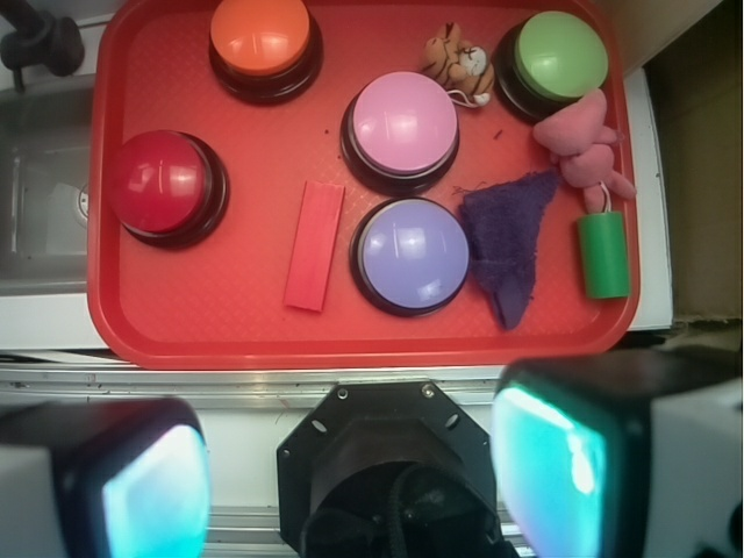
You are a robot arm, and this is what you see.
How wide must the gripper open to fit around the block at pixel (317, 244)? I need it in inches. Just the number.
1.1
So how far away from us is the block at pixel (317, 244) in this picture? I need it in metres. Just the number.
0.272
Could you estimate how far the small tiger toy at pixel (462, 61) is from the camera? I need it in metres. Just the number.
0.263
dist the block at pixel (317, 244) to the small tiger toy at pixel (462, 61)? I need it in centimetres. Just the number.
16.5
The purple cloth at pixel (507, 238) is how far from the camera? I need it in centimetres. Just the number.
26.9
